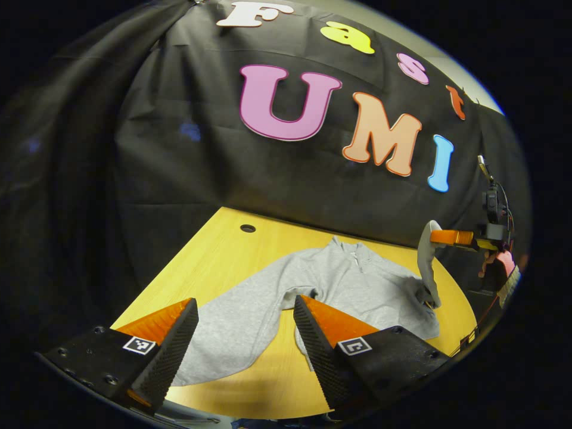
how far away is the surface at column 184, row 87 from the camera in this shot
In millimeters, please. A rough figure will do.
425
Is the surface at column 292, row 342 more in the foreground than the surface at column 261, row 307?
yes
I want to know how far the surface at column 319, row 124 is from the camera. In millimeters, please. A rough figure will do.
555
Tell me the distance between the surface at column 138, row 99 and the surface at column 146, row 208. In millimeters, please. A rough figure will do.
460
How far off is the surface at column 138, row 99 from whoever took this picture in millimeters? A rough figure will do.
365
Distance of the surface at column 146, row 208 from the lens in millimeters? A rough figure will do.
558
